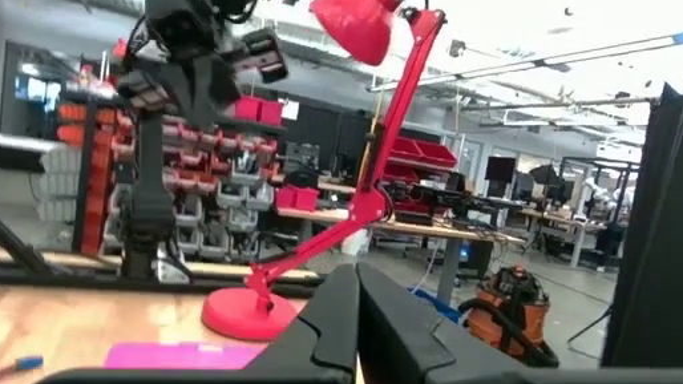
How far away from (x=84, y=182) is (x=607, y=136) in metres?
6.021

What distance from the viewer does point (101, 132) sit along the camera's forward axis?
224.7cm

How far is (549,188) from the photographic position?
536.8cm

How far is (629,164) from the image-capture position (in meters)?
5.475

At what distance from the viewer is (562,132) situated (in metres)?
5.732

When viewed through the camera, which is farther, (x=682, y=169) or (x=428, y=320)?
(x=682, y=169)

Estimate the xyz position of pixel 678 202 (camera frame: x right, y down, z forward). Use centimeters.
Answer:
(160.2, 5.3, 214.5)

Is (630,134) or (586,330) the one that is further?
(630,134)

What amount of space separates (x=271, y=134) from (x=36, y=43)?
3.670 metres

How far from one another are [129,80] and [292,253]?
304mm

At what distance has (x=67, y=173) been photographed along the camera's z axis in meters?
2.282

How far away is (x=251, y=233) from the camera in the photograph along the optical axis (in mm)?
2370

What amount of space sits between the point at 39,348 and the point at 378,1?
0.572m

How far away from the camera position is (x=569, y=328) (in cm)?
343.4

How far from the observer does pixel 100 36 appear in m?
4.518

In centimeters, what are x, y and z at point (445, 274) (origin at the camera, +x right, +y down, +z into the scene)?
(78.3, 62.7, 329.2)

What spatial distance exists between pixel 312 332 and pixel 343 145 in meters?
4.734

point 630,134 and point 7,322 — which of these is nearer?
point 7,322

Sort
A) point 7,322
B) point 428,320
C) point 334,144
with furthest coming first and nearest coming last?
point 334,144
point 7,322
point 428,320

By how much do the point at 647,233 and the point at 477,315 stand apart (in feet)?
3.421

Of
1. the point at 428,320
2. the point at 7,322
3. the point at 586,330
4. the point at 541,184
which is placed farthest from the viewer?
the point at 541,184

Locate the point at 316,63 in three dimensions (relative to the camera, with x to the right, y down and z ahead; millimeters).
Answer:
(-295, -1494, 5030)

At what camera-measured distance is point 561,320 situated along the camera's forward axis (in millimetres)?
3585
